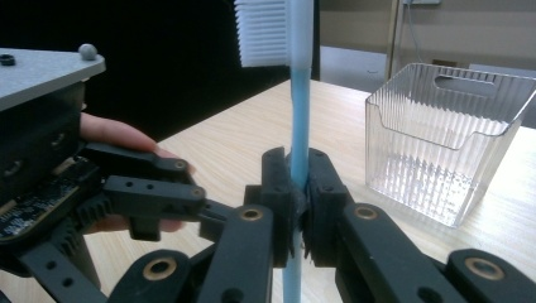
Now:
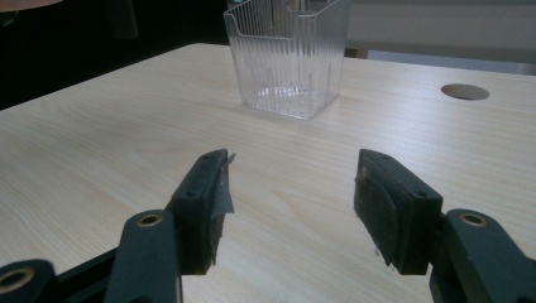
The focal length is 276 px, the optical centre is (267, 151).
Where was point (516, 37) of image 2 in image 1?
out of view
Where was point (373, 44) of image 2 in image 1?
[483, 58]
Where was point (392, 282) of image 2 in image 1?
out of view
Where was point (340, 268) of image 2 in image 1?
out of view
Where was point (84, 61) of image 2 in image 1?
[188, 87]
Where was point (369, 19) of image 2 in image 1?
[482, 29]
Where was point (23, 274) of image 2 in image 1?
on the gripper
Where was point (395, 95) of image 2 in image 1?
out of view
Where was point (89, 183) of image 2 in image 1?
hidden
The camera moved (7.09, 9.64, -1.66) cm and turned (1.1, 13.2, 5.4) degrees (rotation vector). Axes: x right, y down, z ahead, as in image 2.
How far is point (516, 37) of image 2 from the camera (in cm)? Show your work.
Same point in image 1: out of view, so can't triangulate
Depth by eye: about 118.3 cm
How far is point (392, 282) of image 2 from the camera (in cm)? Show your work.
Same point in image 1: out of view, so can't triangulate
Depth by eye: about 14.9 cm
